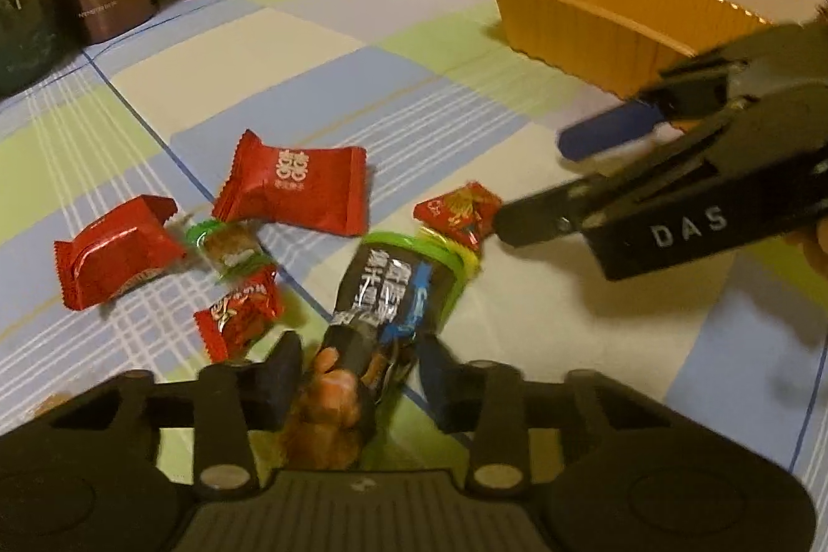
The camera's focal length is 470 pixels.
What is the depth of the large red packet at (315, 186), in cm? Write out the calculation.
Real span: about 6.6 cm
Edges: (228, 175), (369, 193)
Span in pixels = sqrt((369 - 228)^2 + (193 - 175)^2) = 142 px
Depth = focal length * real span / span in pixels = 470 * 6.6 / 142 = 21.8 cm
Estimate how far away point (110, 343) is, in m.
0.179
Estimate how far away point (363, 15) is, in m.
0.385
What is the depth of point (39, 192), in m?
0.254
